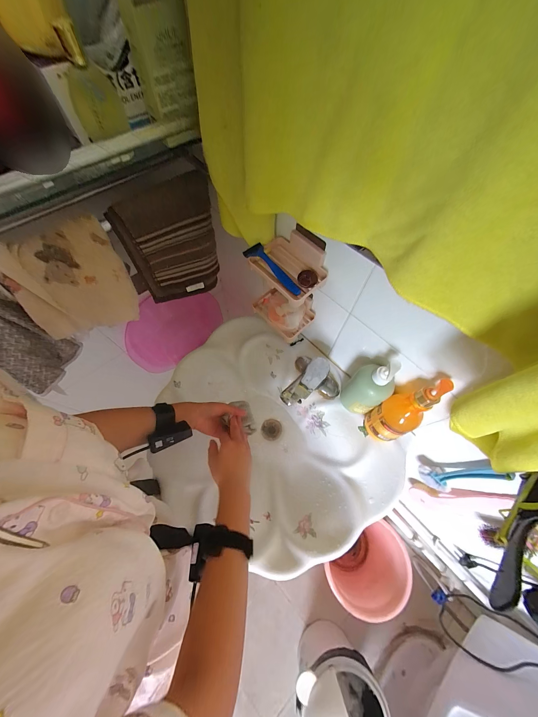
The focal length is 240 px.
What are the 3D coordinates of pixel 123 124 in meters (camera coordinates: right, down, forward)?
(-0.185, -0.298, 0.304)

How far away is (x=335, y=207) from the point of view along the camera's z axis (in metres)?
0.316

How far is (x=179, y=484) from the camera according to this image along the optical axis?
506 mm

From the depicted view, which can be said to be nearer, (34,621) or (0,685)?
(0,685)

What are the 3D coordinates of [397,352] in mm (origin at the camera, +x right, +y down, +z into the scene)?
(229, -11, 427)

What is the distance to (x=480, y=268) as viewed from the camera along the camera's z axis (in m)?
0.233

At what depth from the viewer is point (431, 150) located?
0.718 feet

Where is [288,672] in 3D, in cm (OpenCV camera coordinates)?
(7.6, 125.2, 95.3)

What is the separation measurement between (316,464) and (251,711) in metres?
1.140

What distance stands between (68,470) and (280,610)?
1.295 metres

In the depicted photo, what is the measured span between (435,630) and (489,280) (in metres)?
1.527

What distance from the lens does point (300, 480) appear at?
0.601 metres

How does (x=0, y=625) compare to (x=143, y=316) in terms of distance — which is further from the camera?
(x=143, y=316)

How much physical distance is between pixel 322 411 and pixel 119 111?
0.601 m

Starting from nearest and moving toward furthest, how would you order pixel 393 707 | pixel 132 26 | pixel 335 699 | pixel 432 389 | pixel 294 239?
pixel 132 26 < pixel 432 389 < pixel 294 239 < pixel 335 699 < pixel 393 707

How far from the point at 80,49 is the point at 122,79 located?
0.071 metres

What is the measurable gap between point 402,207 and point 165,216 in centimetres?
37.5

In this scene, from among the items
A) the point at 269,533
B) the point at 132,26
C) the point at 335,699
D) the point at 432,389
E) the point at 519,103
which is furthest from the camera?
the point at 335,699

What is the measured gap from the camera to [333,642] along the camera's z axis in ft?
3.157

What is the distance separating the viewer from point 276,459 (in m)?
0.650

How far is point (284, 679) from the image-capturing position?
946mm

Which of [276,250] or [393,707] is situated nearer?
[276,250]

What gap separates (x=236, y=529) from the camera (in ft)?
1.146
